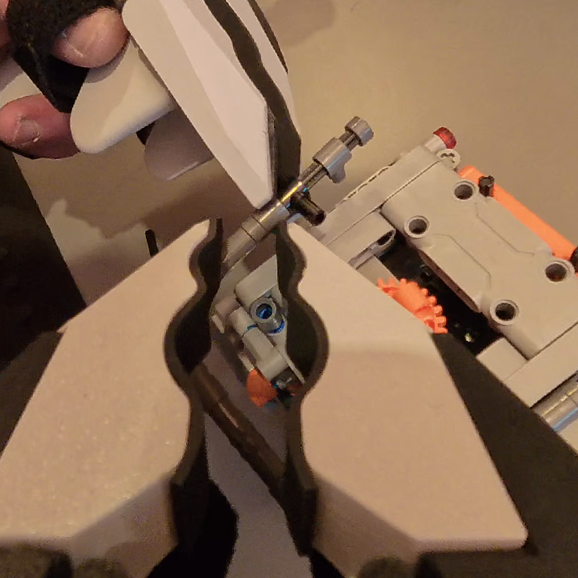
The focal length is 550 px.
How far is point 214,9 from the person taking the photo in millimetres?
176

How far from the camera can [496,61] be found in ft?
0.952

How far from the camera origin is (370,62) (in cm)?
30.8

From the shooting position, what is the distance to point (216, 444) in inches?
10.09

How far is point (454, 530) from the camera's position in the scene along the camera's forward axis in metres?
0.067

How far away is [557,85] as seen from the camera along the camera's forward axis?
0.278 meters

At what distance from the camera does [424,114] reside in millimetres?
289

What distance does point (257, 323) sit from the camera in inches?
6.33

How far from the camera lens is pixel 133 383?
8.2 cm
